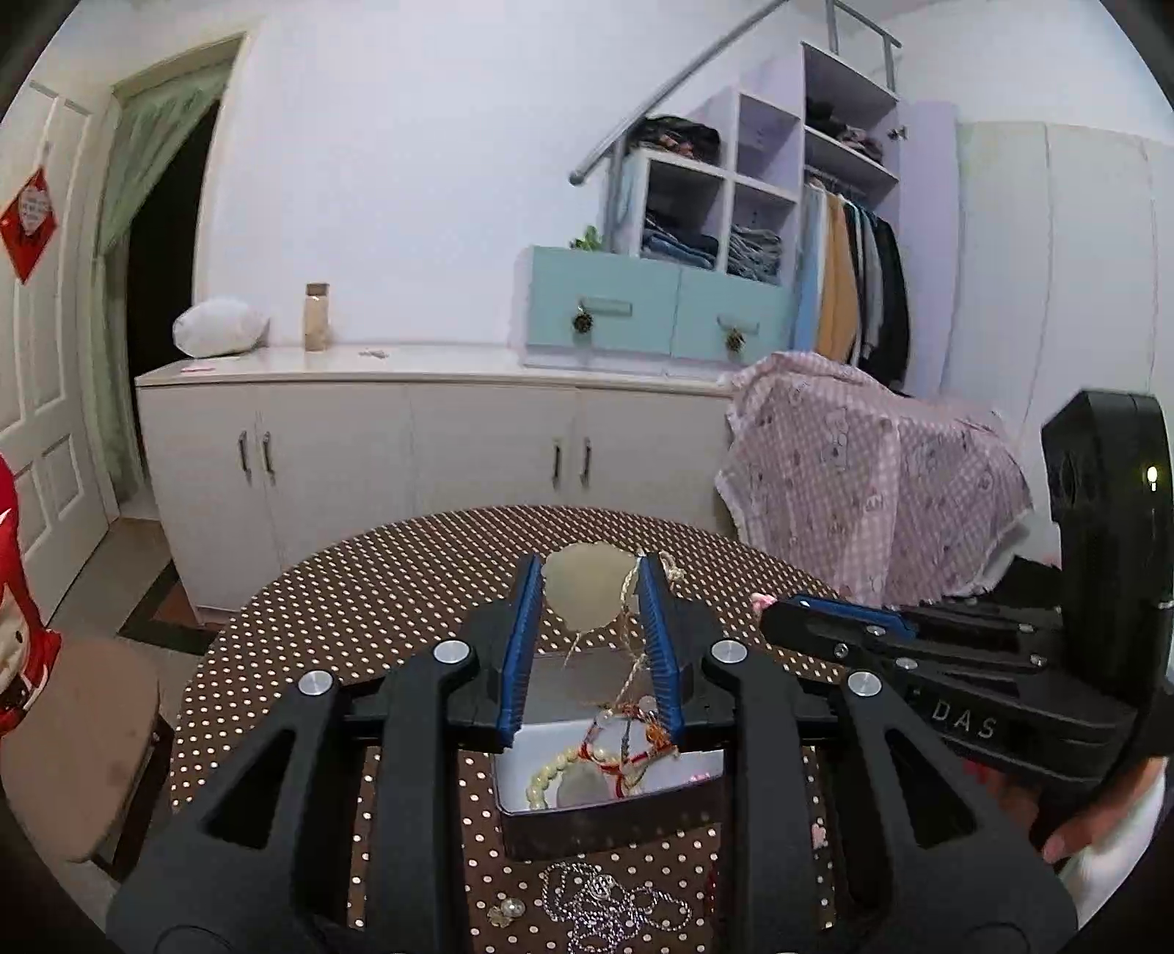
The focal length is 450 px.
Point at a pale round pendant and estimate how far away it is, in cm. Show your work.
Location: (587, 596)
Opposite edges: (568, 630), (597, 542)
Size in pixels = sqrt((597 - 568)^2 + (630 - 542)^2) = 93 px
Physical size ≈ 2.7 cm
Distance from the camera = focal length * physical size / size in pixels = 450 * 2.7 / 93 = 13.1 cm
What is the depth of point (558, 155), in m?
1.182
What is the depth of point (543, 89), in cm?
108.5
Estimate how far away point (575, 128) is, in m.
1.158
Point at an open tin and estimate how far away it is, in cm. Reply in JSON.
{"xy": [611, 809], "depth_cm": 14.0}
